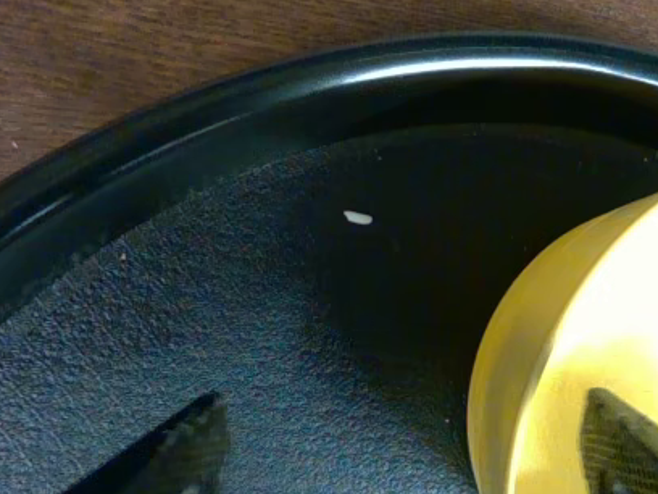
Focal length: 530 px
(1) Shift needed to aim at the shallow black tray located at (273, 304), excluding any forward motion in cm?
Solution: Left: 3.1 centimeters, up: 0.4 centimeters
